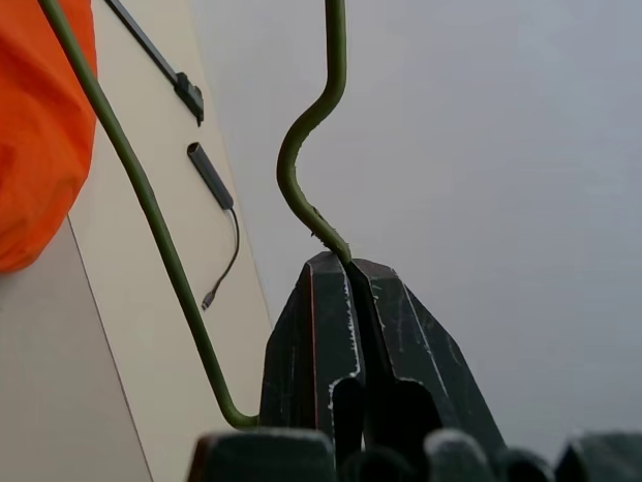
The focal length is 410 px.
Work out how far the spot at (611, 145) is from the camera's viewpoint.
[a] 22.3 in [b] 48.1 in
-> a
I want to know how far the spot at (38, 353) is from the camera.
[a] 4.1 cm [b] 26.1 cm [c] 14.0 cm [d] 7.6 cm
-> b
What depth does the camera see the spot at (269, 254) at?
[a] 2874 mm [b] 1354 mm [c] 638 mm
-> c
